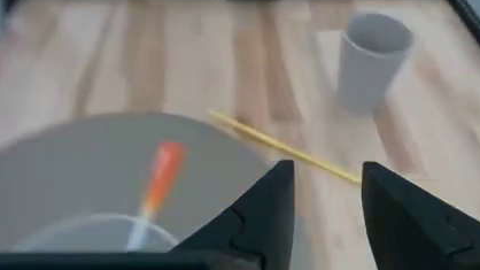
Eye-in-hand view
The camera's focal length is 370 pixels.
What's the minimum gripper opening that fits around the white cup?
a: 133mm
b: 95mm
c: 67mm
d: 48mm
c

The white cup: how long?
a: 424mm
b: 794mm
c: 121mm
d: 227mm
c

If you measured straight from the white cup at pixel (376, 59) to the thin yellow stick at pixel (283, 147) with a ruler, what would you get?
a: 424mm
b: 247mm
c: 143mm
c

